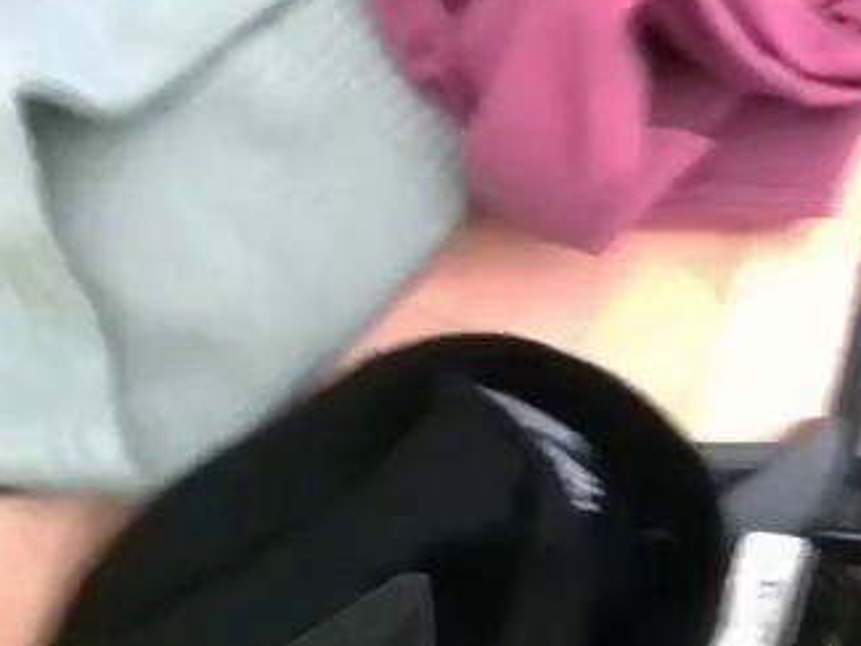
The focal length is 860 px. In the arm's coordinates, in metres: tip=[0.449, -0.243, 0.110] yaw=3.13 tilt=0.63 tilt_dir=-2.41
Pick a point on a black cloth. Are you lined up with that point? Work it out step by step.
Black cloth: at (478, 467)
Where the gripper would land if lowered straight down: (467, 571)
Gap right in the picture ≈ 0.002 m
Gap up in the picture ≈ 0.019 m
Picture right, in the arm's axes = (cos(yaw), sin(yaw)) = (cos(3.13), sin(3.13)) = (-1.000, 0.012)
Picture up, in the arm's axes = (-sin(yaw), cos(yaw)) = (-0.012, -1.000)
Move = gap right * picture right + gap up * picture up = 0.002 * (-1.000, 0.012) + 0.019 * (-0.012, -1.000) = (-0.002, -0.019) m
Goal = tip + move = (0.449, -0.243) + (-0.002, -0.019) = (0.447, -0.262) m
Distance to move = sqrt((-0.002)^2 + (-0.019)^2) = 0.019 m
Lined up (within 0.02 m)? 0.019 < 0.02, so yes
